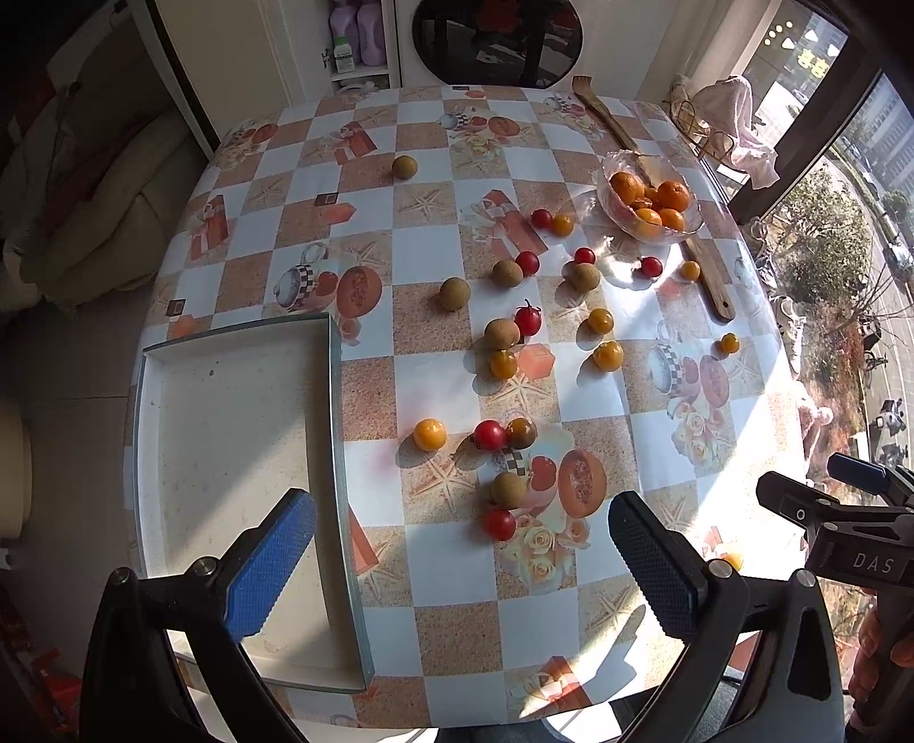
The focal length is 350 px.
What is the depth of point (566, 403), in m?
0.273
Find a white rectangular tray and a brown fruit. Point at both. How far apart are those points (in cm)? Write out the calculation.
White rectangular tray: at (236, 419), depth ~ 25.6 cm
Brown fruit: at (502, 334), depth ~ 26.3 cm
Gap across the image ~ 23.3 cm
Depth gap = 26.3 - 25.6 = 0.7 cm
Total distance = sqrt(gap across the image**2 + depth gap**2) = sqrt(23.3**2 + 0.7**2) = 23.3 cm
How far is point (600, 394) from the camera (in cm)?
27.5
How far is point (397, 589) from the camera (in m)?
0.233
